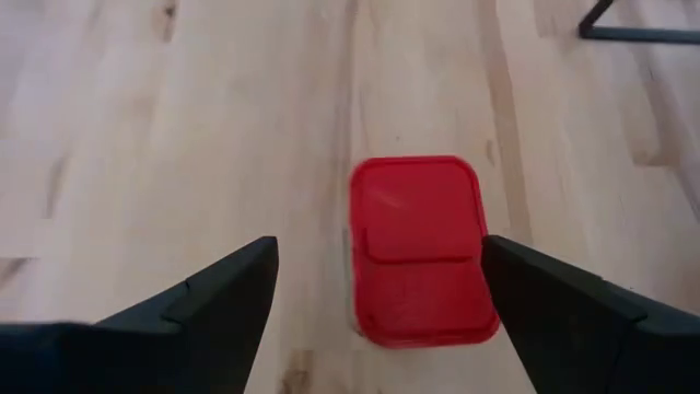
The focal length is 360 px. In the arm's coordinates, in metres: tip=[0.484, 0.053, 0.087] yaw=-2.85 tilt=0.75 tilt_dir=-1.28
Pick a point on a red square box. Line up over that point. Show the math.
Red square box: pixel (419, 246)
Where the gripper would land: (381, 258)
Error right in the picture ≈ 0.013 m
Error up in the picture ≈ 0.004 m
Picture right, in the arm's axes = (cos(yaw), sin(yaw)) = (cos(-2.85), sin(-2.85)) = (-0.958, -0.287)
Picture up, in the arm's axes = (-sin(yaw), cos(yaw)) = (0.287, -0.958)
Move = error right × picture right + error up × picture up = 0.013 × (-0.958, -0.287) + 0.004 × (0.287, -0.958) = (-0.011, -0.008) m
Goal = tip + move = (0.484, 0.053) + (-0.011, -0.008) = (0.473, 0.045) m
Distance to move = √((-0.011)² + (-0.008)²) = 0.014 m
Lined up before the move (within 0.02 m)? 0.014 < 0.02, so yes
